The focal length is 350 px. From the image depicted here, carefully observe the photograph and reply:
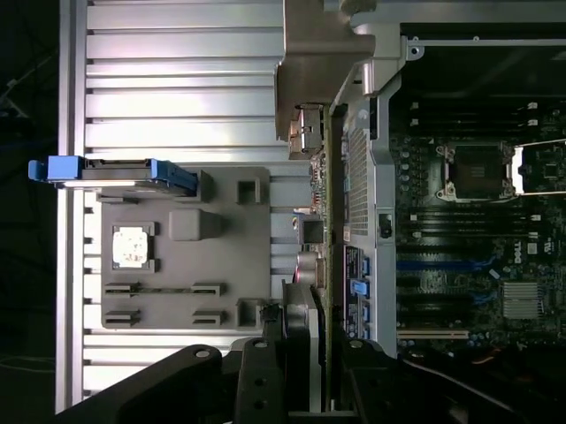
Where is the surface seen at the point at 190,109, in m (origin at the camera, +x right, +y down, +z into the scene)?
(-0.121, -0.141, 0.459)

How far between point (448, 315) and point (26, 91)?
5.225 ft

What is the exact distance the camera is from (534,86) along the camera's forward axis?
0.396 meters

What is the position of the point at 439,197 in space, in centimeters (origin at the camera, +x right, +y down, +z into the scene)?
(19.5, -2.4, 43.0)

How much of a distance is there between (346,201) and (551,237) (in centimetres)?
26.1

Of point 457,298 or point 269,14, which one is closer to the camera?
point 457,298

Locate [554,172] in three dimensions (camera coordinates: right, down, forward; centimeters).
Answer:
(34.0, -5.4, 42.8)

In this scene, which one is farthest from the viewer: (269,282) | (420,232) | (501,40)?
(269,282)

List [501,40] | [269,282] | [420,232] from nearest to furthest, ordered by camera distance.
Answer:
[501,40]
[420,232]
[269,282]

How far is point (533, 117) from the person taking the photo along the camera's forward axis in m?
0.417

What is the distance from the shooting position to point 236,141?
0.456 meters

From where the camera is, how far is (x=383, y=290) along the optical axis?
0.922ft

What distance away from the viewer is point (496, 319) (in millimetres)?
426

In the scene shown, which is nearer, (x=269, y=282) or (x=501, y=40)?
(x=501, y=40)

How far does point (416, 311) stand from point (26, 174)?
146.4 centimetres

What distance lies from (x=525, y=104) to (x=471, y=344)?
303 millimetres

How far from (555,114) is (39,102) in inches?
61.81

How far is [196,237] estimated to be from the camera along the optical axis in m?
0.307

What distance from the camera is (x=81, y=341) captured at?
455mm

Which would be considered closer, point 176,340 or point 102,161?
point 102,161

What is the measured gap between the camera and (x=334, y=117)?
436mm

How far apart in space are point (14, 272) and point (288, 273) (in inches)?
52.90

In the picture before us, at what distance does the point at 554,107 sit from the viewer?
0.429 meters
